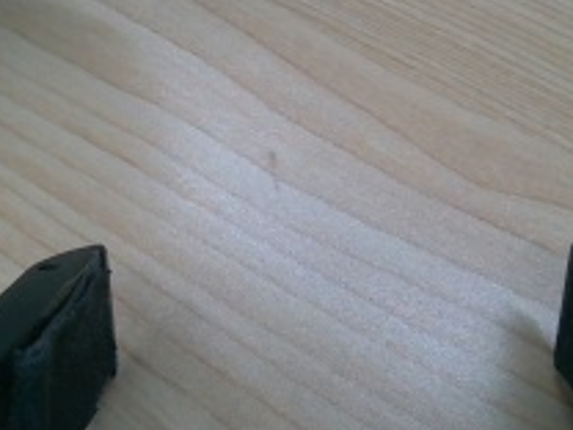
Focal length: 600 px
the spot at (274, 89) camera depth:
14 centimeters
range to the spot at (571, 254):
9 centimeters
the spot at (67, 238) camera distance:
12 centimeters
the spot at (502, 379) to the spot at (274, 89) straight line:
8 centimeters
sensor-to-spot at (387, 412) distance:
10 centimeters
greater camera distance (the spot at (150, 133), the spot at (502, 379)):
The spot at (150, 133)
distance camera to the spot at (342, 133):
13 centimeters
